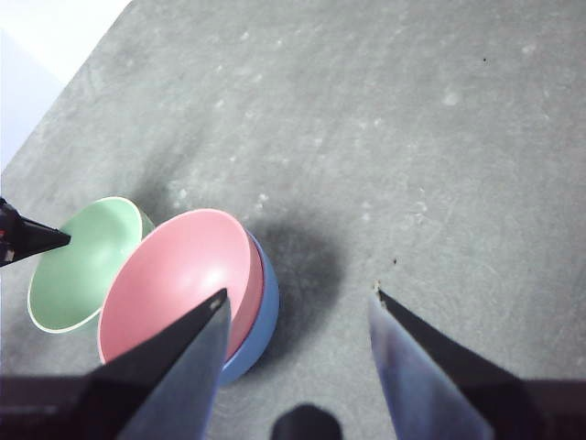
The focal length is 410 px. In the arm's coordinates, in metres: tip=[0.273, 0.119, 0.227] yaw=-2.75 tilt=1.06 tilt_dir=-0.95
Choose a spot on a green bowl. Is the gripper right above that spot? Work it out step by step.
Green bowl: pixel (74, 275)
Where the gripper would land: (409, 425)
Gap right in the picture ≈ -0.345 m
Gap up in the picture ≈ 0.168 m
Picture right, in the arm's axes = (cos(yaw), sin(yaw)) = (cos(-2.75), sin(-2.75)) = (-0.924, -0.382)
Picture up, in the arm's axes = (-sin(yaw), cos(yaw)) = (0.382, -0.924)
Move = gap right × picture right + gap up × picture up = -0.345 × (-0.924, -0.382) + 0.168 × (0.382, -0.924) = (0.383, -0.023) m
Target = tip + move = (0.273, 0.119) + (0.383, -0.023) = (0.656, 0.096) m
Distance to move = √(0.383² + (-0.023)²) = 0.384 m
Lined up (within 0.02 m)? 0.384 ≥ 0.02, so no
